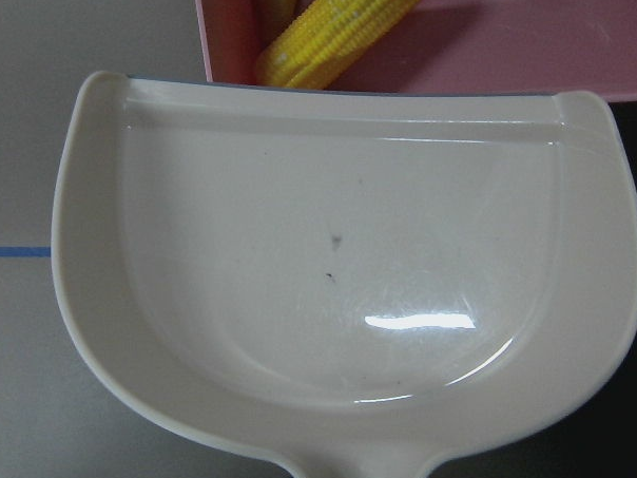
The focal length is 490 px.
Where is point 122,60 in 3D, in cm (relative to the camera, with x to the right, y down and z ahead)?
(-16.1, -14.7, 40.8)

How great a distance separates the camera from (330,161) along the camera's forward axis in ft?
0.754

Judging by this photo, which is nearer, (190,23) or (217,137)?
(217,137)

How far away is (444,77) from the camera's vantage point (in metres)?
0.373

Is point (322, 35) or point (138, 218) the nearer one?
point (138, 218)

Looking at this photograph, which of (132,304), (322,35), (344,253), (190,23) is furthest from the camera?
(190,23)

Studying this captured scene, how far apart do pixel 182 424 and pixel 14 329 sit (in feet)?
1.420

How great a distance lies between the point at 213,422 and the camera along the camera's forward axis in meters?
0.161

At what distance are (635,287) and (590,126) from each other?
77 millimetres

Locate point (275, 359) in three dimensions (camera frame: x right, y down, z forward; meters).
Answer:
(-0.018, 0.050, 0.202)

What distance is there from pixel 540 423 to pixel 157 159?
0.191m

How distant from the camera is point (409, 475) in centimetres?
14.6

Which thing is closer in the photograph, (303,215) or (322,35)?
(303,215)

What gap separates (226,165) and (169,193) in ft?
0.096

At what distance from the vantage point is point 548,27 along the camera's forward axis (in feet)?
1.166

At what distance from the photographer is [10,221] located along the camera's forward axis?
0.461m

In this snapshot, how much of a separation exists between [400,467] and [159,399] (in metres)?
0.079

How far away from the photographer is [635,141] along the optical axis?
0.373 meters

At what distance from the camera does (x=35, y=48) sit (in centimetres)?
41.3

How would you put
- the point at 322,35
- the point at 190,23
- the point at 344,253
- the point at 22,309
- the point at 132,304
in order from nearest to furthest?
the point at 132,304
the point at 344,253
the point at 322,35
the point at 190,23
the point at 22,309

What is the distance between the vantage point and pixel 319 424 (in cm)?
17.6

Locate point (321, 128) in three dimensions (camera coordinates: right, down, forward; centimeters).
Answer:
(0.1, -5.2, 23.1)

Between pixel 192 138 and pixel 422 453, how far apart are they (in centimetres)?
16.7
